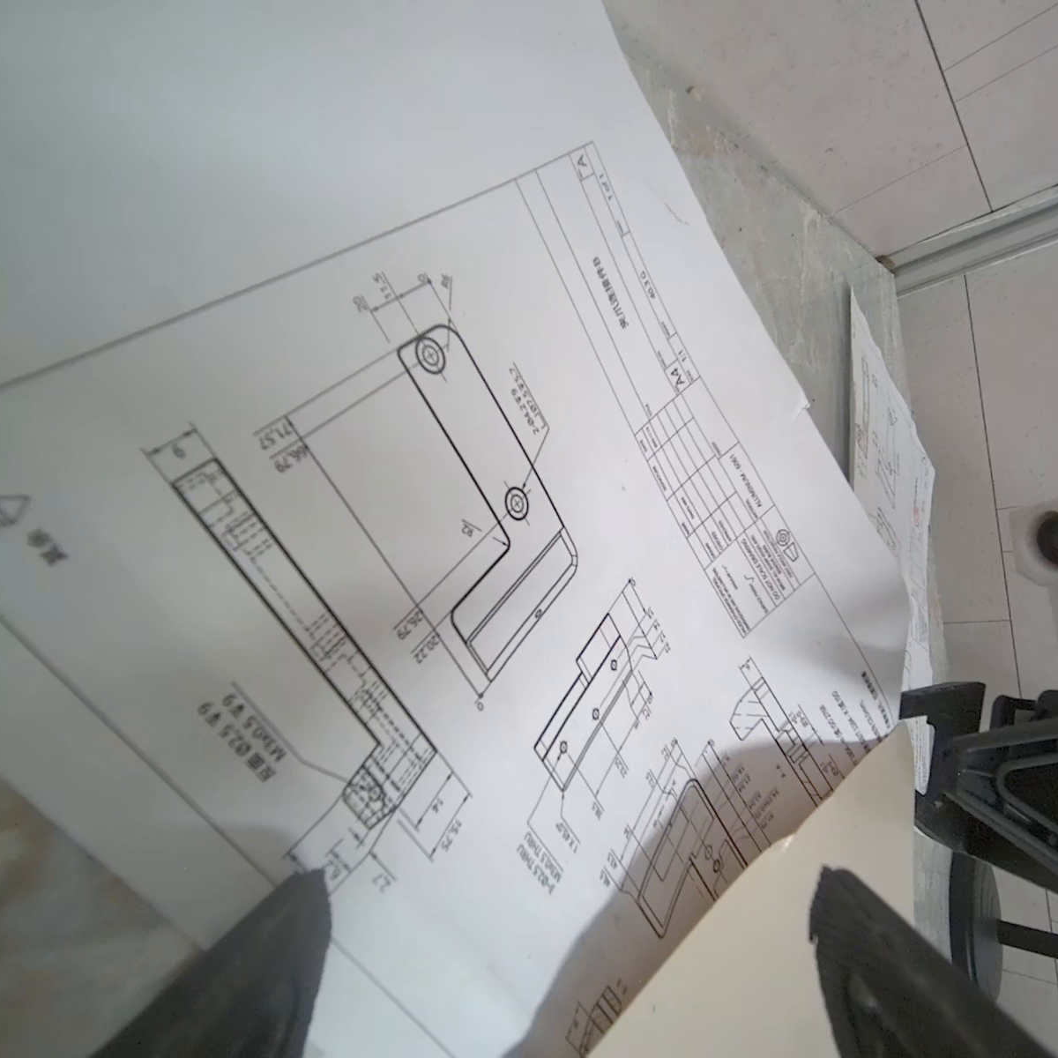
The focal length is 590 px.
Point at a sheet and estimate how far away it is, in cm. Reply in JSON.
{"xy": [891, 472], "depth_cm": 43.9}
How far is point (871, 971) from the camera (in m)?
0.076
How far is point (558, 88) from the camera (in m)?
0.171
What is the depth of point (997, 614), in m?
0.554
